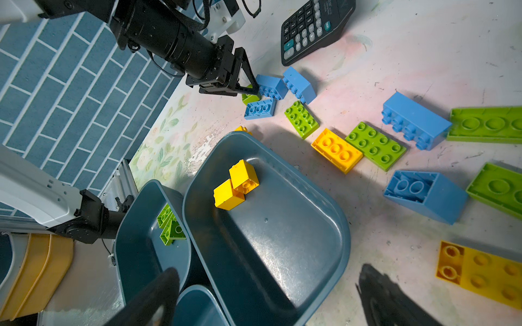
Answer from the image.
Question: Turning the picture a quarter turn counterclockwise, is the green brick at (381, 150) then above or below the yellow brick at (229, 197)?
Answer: Above.

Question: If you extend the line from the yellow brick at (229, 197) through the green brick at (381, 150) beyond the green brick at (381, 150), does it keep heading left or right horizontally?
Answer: Right.

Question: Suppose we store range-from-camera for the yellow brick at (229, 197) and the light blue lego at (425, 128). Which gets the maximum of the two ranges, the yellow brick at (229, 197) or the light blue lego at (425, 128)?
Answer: The yellow brick.

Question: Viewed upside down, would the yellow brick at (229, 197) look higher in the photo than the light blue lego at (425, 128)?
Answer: Yes.

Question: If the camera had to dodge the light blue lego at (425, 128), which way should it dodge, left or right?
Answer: Left.

